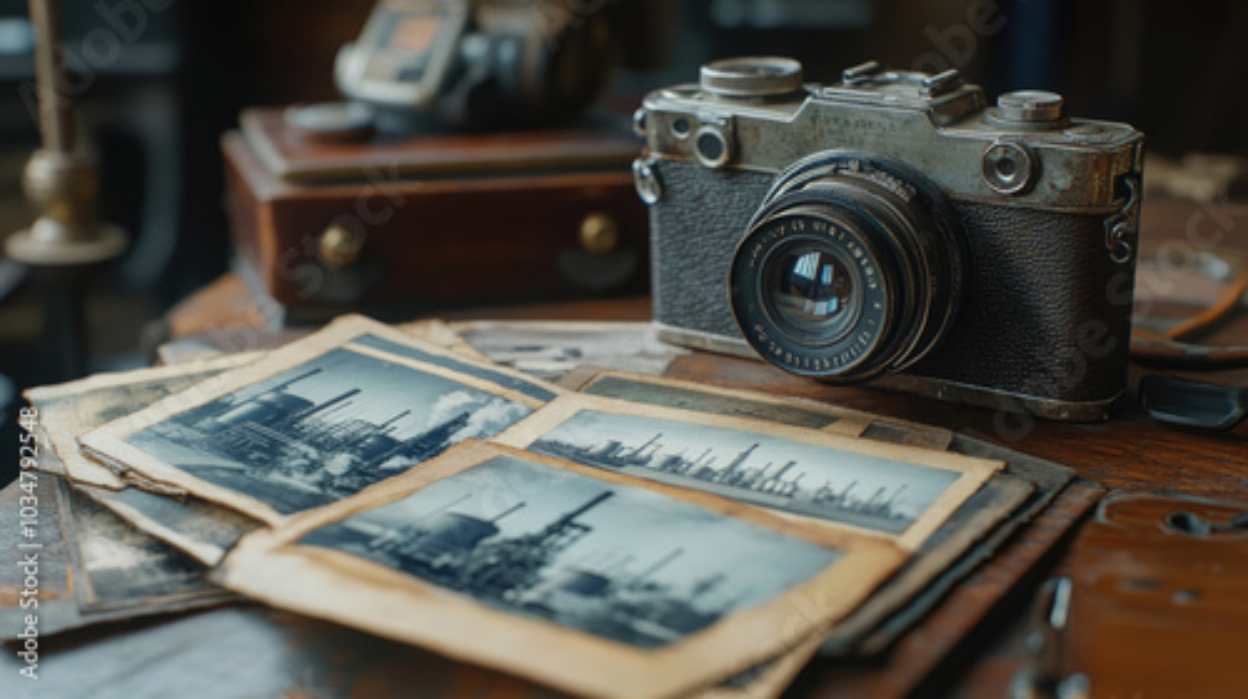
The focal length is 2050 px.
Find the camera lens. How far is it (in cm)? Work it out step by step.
Location: (847, 270)
Opposite edges: (747, 340), (942, 200)
Span in pixels = sqrt((942 - 747)^2 + (340 - 200)^2) = 240 px
Actual span ≈ 6.0 cm
Distance = focal length * actual span / span in pixels = 2050 * 6.0 / 240 = 51.2 cm
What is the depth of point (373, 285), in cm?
64.2
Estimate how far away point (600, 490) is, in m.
0.468
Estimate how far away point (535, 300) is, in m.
0.658
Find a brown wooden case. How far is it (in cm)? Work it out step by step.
Location: (433, 215)
Opposite edges: (233, 210), (642, 220)
Span in pixels = sqrt((642 - 233)^2 + (220 - 210)^2) = 409 px
Actual span ≈ 12.9 cm
Distance = focal length * actual span / span in pixels = 2050 * 12.9 / 409 = 64.7 cm
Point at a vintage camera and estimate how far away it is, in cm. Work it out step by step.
Location: (894, 233)
Opposite edges: (635, 173), (1129, 288)
Span in pixels = sqrt((1129 - 635)^2 + (288 - 173)^2) = 507 px
Actual span ≈ 12.9 cm
Distance = focal length * actual span / span in pixels = 2050 * 12.9 / 507 = 52.2 cm
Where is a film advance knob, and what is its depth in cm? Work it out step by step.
Location: (752, 76)
Opposite edges: (700, 81), (799, 76)
Span in pixels = sqrt((799 - 700)^2 + (81 - 76)^2) = 99 px
Actual span ≈ 2.7 cm
Distance = focal length * actual span / span in pixels = 2050 * 2.7 / 99 = 55.9 cm
